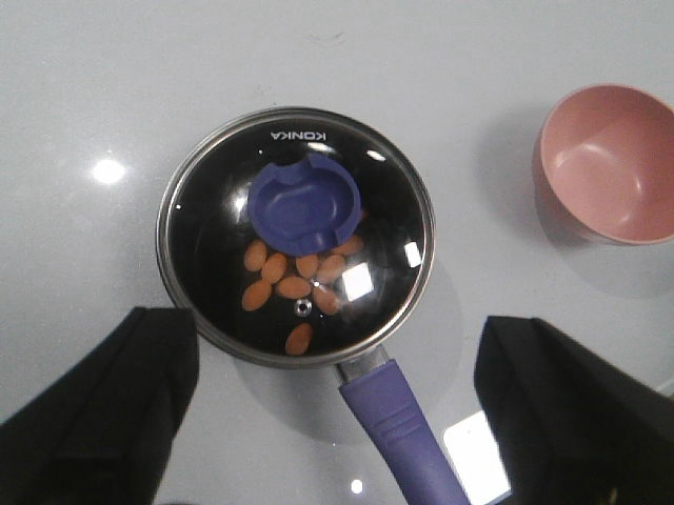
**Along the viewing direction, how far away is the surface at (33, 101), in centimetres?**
Around 42.0 centimetres.

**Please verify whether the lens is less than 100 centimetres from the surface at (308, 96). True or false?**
true

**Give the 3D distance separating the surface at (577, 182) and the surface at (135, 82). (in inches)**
Roughly 15.0 inches.

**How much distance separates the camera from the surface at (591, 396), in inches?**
Around 3.3 inches.

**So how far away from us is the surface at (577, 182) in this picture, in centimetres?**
Its depth is about 44.5 centimetres.

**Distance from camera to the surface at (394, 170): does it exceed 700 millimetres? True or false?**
false

